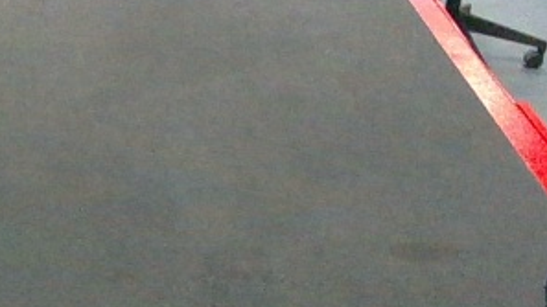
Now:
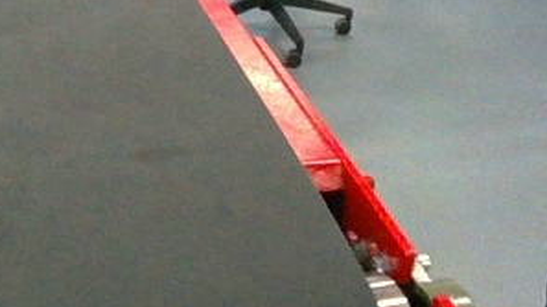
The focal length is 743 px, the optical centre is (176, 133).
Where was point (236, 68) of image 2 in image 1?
[505, 143]
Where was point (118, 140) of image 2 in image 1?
[373, 224]
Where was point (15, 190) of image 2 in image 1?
[258, 278]
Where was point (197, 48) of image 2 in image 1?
[449, 109]
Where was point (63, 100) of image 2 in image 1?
[300, 161]
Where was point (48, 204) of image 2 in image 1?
[299, 305]
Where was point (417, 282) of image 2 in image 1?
out of view
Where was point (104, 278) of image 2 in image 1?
out of view
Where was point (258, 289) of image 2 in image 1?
out of view
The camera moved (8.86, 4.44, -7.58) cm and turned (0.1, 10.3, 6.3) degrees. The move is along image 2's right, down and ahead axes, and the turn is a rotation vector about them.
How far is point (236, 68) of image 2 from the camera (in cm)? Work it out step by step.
Same point in image 1: (505, 143)
Lens distortion: small
Without the rotation = (505, 143) rotated by (-0.1, -10.3, -6.3) degrees = (355, 117)
Disparity in x = 355 - 236 = 119 px
Pixels from centre = 355 - 176 = 179 px
Depth = (focal length * move right - pixels from centre * move ahead) / disparity = (743 * 8.86 - 179 * (-7.58)) / 119 = (6582.98 - (-1356.82)) / 119 = 7939.8 / 119 = 66.7 cm
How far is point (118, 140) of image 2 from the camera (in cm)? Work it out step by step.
Same point in image 1: (373, 224)
Lens distortion: small
Without the rotation = (373, 224) rotated by (-0.1, -10.3, -6.3) degrees = (244, 208)
Disparity in x = 244 - 118 = 126 px
Pixels from centre = 244 - 176 = 68 px
Depth = (focal length * move right - pixels from centre * move ahead) / disparity = (743 * 8.86 - 68 * (-7.58)) / 126 = (6582.98 - (-515.44)) / 126 = 7098.42 / 126 = 56.3 cm
